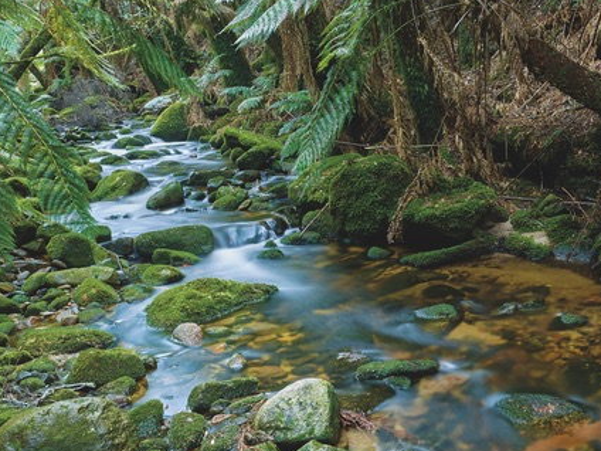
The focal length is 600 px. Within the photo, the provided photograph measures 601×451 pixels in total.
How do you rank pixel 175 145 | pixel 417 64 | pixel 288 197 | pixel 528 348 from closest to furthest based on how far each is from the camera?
pixel 528 348, pixel 417 64, pixel 288 197, pixel 175 145

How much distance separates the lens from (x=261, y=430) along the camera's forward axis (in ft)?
10.8

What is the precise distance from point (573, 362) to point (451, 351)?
2.99ft

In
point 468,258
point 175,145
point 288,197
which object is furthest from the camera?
point 175,145

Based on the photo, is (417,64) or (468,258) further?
(417,64)

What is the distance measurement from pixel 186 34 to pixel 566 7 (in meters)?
9.25

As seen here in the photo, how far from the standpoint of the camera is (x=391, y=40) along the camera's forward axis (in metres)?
6.50

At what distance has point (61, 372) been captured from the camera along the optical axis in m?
4.59

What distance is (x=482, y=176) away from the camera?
6358mm

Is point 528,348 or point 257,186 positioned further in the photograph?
point 257,186

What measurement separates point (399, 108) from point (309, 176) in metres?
1.38

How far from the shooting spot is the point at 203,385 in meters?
3.95

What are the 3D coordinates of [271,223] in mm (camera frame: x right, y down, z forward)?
(-287, 25, 7949)

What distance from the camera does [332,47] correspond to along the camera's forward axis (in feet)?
20.8

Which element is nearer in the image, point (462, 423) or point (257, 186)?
point (462, 423)

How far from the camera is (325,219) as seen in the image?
7360mm

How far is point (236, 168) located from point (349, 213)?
13.7ft

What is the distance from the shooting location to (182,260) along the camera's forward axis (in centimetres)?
711

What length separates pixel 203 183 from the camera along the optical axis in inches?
397

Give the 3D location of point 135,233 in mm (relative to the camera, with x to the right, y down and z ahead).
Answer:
(-1904, 184, 8221)

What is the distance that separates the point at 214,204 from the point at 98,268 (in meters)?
2.67

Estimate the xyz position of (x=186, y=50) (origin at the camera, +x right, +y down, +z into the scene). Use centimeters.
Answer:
(-248, -408, 1684)

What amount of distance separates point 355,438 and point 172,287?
11.0 feet
